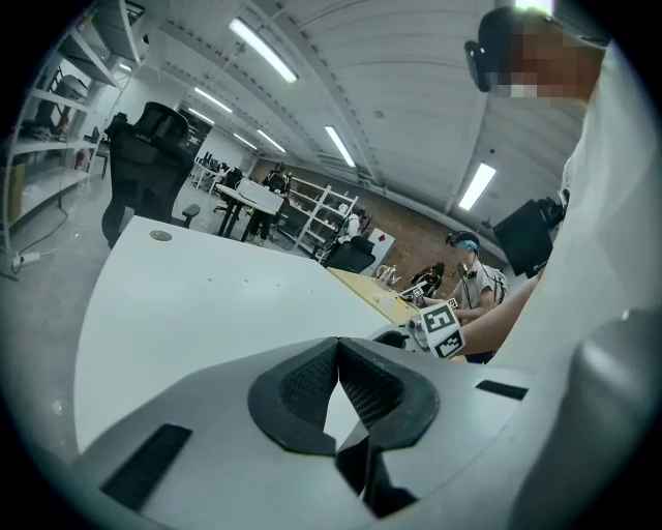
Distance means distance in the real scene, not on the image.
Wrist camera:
Q: How distant is pixel column 213, row 165 from pixel column 229, row 209? Tell me briefly.
A: Somewhere around 3.75 metres.
Q: Tell me the distance from the viewpoint to pixel column 391, row 219. Tell me briefly.
A: 3.82 metres or so.
Q: Please compute the straight-line distance between pixel column 385, row 166 and pixel column 391, row 219. Tell me briefly.
A: 1.33 metres or so.
Q: Check whether the distance from the camera to pixel column 334, row 135 is below 2 metres. True or false?
A: False
Q: closest to cam between pixel column 385, row 166 and pixel column 213, row 165? Tell me briefly.
A: Should be pixel column 385, row 166.
Q: How far back from the lens is pixel column 331, row 261? Answer in a sentence.
A: Its depth is about 1.98 metres.
Q: How much distance separates the camera from pixel column 229, row 209? Tell me briefly.
A: 2.15 metres from the camera.
Q: How far away from the viewer does pixel column 453, row 174 sit? Tell me briefly.
A: Looks like 2.08 metres.
